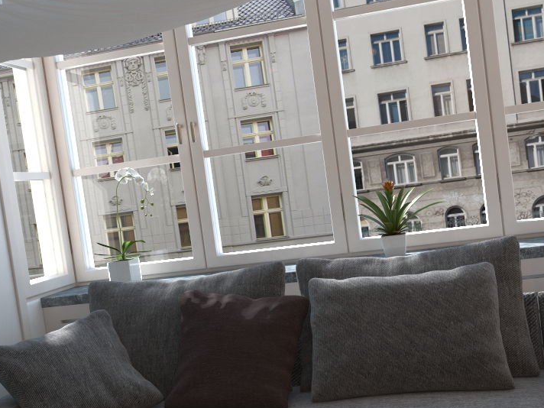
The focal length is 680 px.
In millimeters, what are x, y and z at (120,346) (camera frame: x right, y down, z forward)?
(-567, 533, 2529)

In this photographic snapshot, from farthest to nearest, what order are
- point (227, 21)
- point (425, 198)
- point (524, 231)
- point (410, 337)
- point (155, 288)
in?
point (227, 21) > point (425, 198) > point (524, 231) > point (155, 288) > point (410, 337)

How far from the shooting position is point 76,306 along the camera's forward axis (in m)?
3.06

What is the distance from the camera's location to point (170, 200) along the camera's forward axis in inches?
2485

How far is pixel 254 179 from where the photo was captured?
201 ft

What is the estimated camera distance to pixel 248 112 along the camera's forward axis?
200ft

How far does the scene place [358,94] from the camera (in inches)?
2314

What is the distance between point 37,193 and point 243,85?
27798 millimetres

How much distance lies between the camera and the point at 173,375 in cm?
249

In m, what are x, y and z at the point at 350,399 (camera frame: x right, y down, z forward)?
(0.26, 0.65, 2.20)

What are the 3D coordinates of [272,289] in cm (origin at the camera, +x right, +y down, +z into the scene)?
(0, 32, 254)

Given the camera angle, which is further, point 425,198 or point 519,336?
point 425,198

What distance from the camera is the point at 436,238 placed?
2.99 metres

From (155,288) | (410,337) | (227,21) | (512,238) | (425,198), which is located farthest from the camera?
(227,21)

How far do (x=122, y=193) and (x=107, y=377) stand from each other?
63.0m

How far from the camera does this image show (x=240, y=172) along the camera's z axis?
61.5m

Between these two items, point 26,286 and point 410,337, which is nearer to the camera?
point 410,337

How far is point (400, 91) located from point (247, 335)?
5698 centimetres

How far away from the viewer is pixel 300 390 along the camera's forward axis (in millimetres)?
2430

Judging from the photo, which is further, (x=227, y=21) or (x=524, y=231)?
(x=227, y=21)

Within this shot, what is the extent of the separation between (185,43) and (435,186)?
5510 cm

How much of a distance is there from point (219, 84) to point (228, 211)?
1145 centimetres

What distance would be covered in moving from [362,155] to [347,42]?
9.80m
